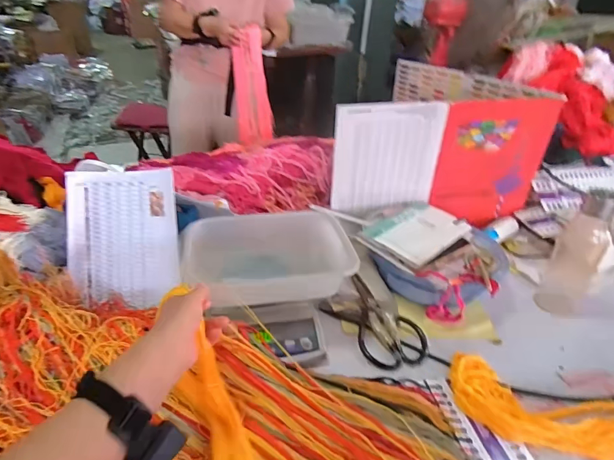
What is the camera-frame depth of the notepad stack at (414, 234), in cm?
82.5
